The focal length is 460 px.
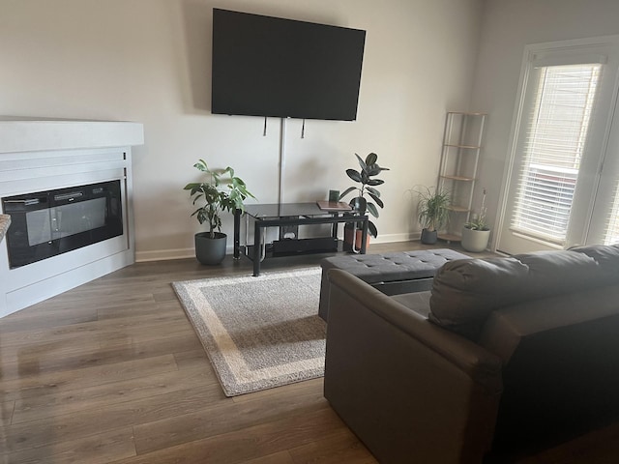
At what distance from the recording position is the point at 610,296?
1.66 metres

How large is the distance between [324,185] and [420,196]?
131 cm

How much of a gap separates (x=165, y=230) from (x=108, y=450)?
8.53ft

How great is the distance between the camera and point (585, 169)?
13.8 feet

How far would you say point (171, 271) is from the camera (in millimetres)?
4020

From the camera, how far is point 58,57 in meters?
3.55

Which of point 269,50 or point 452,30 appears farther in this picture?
point 452,30

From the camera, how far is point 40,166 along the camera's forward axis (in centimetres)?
313

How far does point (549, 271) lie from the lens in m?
1.60

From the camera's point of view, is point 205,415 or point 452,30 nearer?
point 205,415

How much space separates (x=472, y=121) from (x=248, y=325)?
3.82 meters

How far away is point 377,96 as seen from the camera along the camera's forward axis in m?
4.95

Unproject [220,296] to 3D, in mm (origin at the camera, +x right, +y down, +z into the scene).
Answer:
(-683, 491, 3504)

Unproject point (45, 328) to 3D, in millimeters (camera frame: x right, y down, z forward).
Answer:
(-1655, 604, 2881)

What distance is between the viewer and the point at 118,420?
2.09 m

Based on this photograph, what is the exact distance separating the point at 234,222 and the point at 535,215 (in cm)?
307

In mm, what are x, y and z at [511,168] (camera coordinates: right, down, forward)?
(2172, -682, 4941)

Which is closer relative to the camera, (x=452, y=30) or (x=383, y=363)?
(x=383, y=363)

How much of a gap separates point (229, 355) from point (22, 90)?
8.51 feet

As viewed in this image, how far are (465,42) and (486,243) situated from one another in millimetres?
2307

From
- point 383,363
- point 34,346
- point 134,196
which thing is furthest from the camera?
point 134,196

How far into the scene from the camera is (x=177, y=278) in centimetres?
384

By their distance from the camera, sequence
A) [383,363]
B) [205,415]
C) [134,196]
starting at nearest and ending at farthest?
1. [383,363]
2. [205,415]
3. [134,196]
